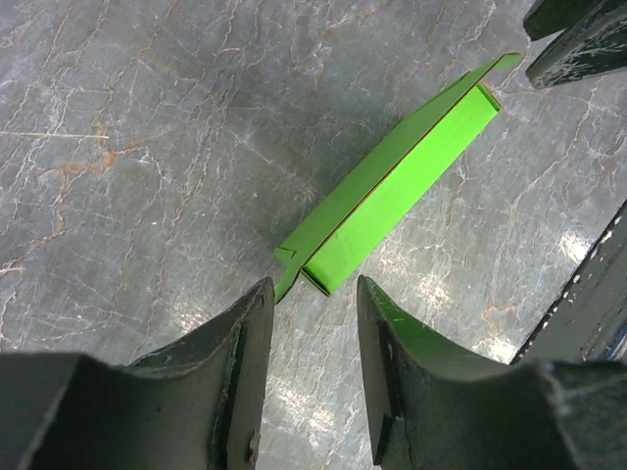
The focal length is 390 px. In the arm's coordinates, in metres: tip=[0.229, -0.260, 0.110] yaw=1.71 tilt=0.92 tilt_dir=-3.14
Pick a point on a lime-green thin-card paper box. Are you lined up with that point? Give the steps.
Lime-green thin-card paper box: at (327, 247)
Going straight down, the gripper lands at: (306, 282)
Gap right in the image ≈ 0.009 m
Gap up in the image ≈ 0.015 m
Image right, in the arm's axes = (cos(yaw), sin(yaw)) = (cos(1.71), sin(1.71)) = (-0.139, 0.990)
Image up, in the arm's axes = (-sin(yaw), cos(yaw)) = (-0.990, -0.139)
Move = gap right · image right + gap up · image up = 0.009 · (-0.139, 0.990) + 0.015 · (-0.990, -0.139) = (-0.016, 0.007) m
Target = tip + move = (0.229, -0.260) + (-0.016, 0.007) = (0.213, -0.253) m
Distance to move = √((-0.016)² + 0.007²) = 0.017 m
Lined up (within 0.02 m)? 0.017 < 0.02, so yes
